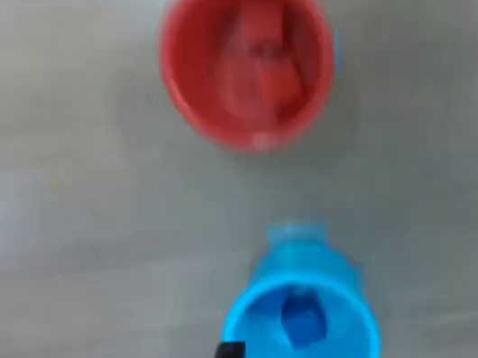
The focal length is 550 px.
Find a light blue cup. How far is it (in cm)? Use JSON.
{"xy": [339, 350], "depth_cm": 40.0}
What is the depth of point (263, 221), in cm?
40.5
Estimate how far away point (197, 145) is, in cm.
39.1
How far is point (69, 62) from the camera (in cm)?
37.9
